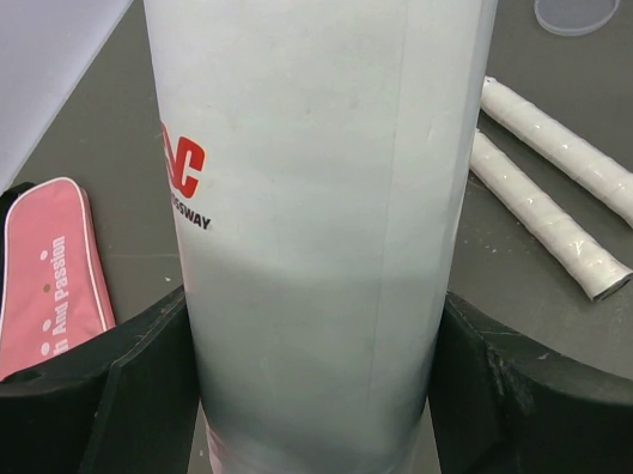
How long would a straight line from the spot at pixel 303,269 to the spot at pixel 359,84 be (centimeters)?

roughly 3.2 cm

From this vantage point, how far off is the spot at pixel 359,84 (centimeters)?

roughly 6.4 cm

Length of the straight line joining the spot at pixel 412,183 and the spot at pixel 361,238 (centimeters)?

roughly 1.2 cm

